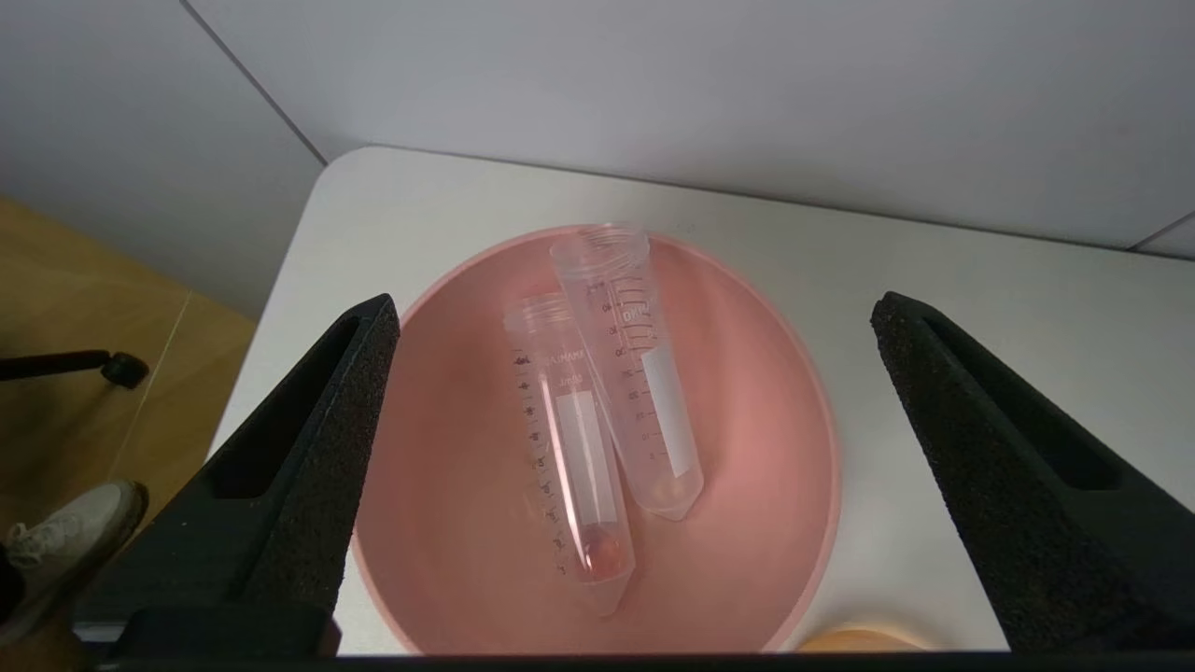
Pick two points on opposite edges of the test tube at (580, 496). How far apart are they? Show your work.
Real span ≈ 11.9 cm
Endpoints: (541, 295), (603, 614)
Span in pixels = sqrt((603 - 541)^2 + (614 - 295)^2) = 325 px
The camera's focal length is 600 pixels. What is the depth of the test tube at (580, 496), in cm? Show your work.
Distance = focal length * real span / span in pixels = 600 * 11.9 / 325 = 22.0 cm
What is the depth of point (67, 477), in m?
1.091
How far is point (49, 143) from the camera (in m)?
0.390
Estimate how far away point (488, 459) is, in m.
0.245
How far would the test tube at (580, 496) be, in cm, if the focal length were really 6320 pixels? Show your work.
Distance = focal length * real span / span in pixels = 6320 * 11.9 / 325 = 231.4 cm
